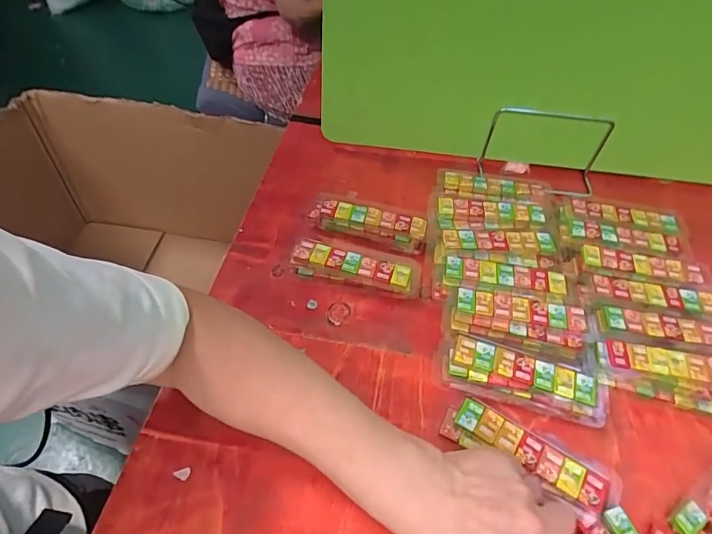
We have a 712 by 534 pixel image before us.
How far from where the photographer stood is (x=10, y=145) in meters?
0.811

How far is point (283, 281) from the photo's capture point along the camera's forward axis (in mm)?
466

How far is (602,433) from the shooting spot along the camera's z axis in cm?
38.8

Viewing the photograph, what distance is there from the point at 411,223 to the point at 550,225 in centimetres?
15.8

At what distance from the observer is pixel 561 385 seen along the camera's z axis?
374 millimetres

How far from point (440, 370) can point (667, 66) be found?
36.0cm

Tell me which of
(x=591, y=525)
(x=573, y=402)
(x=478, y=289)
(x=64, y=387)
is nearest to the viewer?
(x=64, y=387)

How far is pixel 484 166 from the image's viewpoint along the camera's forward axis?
62.5 centimetres

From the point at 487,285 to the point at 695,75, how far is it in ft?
0.952

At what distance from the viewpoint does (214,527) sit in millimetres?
319

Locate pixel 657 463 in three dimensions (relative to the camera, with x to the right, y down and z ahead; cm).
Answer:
(25.4, 16.5, 37.5)

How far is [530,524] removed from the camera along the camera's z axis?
27.3 centimetres

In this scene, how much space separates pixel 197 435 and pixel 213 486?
0.141ft

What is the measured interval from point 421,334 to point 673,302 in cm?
25.2

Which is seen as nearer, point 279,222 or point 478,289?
point 478,289

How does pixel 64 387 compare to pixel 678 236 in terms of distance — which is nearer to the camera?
pixel 64 387

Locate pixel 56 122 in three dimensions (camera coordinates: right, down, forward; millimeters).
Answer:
(-537, -259, 799)

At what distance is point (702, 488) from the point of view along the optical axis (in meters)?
0.352

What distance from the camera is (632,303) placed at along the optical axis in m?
0.438

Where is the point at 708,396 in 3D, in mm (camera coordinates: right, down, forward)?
(313, 115, 396)

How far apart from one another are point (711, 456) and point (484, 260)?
0.251 metres

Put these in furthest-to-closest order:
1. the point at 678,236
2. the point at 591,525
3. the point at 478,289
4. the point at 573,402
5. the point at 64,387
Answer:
the point at 678,236, the point at 478,289, the point at 573,402, the point at 591,525, the point at 64,387

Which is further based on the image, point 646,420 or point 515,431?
point 646,420
